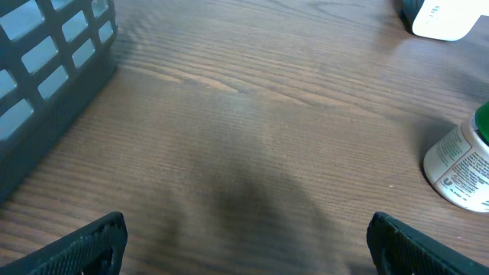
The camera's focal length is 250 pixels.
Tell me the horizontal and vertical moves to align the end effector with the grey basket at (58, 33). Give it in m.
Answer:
0.121 meters to the left and 0.063 meters up
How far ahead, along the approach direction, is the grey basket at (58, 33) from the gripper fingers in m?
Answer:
~0.101 meters
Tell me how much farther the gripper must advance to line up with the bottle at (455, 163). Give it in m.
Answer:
~0.093 meters
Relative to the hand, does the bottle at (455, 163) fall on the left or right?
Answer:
right
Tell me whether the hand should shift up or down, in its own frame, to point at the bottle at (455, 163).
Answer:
down
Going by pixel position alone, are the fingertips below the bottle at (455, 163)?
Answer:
yes
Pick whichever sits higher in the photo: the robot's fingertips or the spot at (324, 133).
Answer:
the spot at (324, 133)
